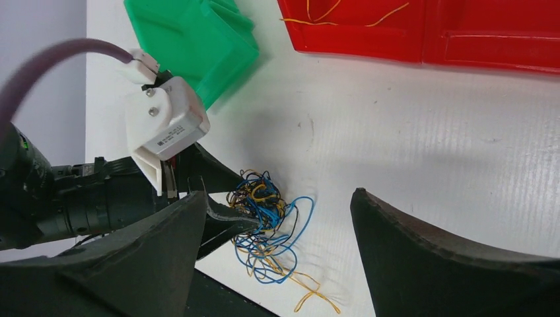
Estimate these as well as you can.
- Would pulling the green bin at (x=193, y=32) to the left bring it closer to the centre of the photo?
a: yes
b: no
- b
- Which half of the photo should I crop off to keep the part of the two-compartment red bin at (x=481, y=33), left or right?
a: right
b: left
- b
